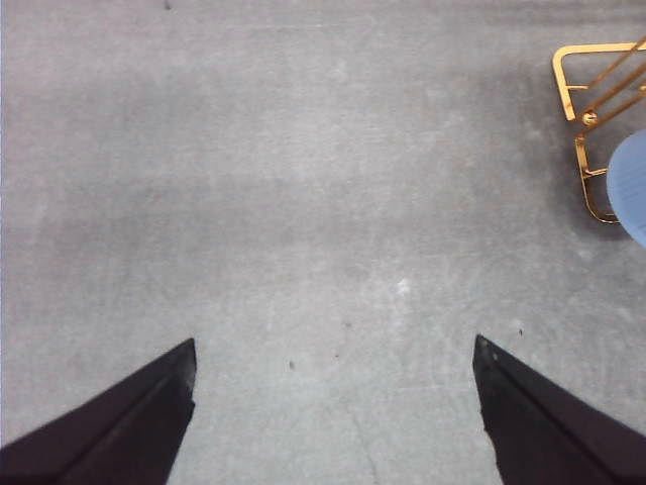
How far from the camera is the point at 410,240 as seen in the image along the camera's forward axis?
0.305m

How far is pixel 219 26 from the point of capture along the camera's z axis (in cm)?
32.6

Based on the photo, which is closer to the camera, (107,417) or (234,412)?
(107,417)

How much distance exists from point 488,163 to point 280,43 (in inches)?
6.65

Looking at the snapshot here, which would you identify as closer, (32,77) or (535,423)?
(535,423)

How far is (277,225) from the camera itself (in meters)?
0.300

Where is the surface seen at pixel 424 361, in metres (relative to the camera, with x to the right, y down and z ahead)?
(0.056, 0.075, 0.290)

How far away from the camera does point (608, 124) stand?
1.091 ft

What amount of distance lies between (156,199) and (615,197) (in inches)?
11.09

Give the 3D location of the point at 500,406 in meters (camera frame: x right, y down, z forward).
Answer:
(0.038, 0.038, 0.107)

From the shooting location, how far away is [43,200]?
292 millimetres

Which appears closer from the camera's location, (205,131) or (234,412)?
(234,412)

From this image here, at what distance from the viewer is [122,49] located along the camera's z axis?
1.039 feet

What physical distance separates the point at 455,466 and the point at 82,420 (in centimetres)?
24.9

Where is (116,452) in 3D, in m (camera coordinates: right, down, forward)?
(-0.040, 0.039, 0.085)

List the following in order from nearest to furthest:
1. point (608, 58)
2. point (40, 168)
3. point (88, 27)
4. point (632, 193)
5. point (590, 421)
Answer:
point (590, 421) < point (632, 193) < point (40, 168) < point (88, 27) < point (608, 58)

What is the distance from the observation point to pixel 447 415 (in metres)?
0.284

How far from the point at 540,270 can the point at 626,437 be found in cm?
24.4

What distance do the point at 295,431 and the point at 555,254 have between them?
8.07 inches

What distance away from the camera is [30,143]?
0.979 feet

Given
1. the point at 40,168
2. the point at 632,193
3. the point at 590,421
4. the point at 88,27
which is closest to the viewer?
the point at 590,421

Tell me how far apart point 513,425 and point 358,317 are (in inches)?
7.58

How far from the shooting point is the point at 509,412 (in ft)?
0.337
